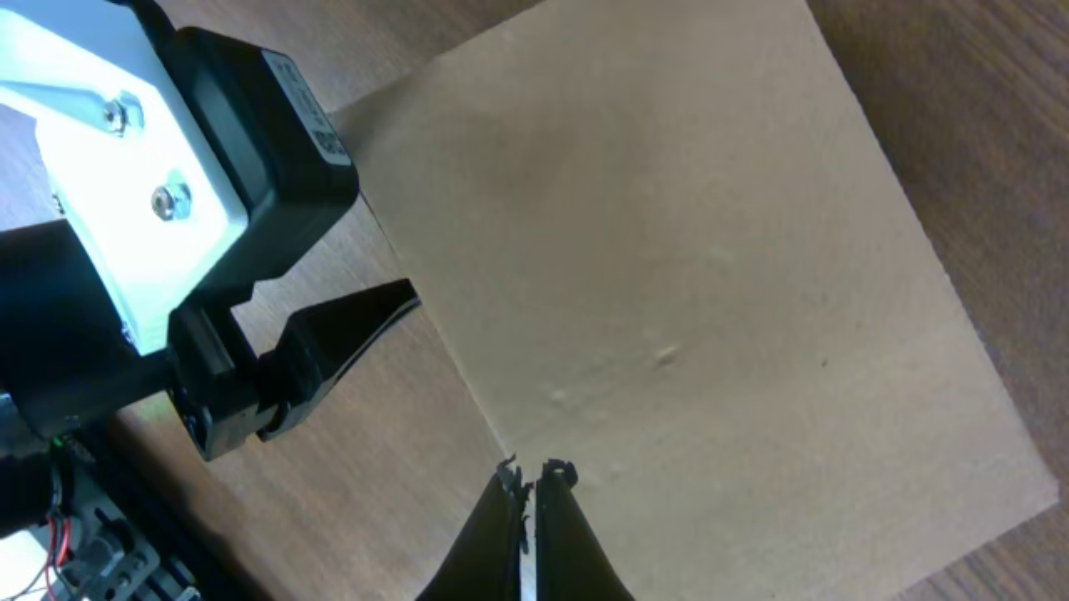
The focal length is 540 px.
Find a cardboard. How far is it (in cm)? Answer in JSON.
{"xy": [662, 247], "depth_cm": 15.3}
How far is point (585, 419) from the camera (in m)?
0.152
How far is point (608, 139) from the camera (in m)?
0.153
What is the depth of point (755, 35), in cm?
15.5
